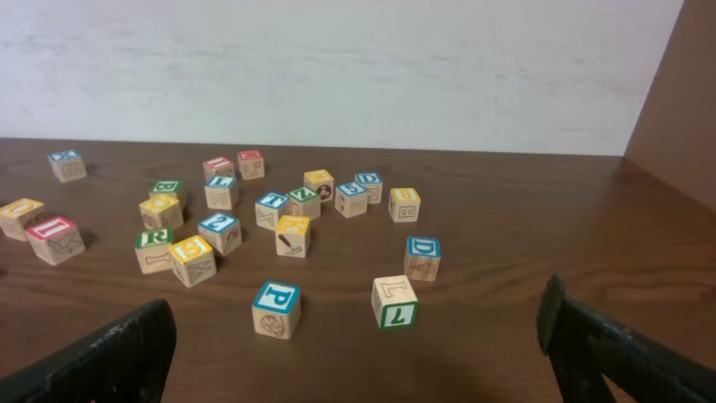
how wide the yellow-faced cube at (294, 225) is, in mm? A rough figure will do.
about 34 mm

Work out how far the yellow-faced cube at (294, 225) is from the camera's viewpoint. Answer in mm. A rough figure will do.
about 364 mm

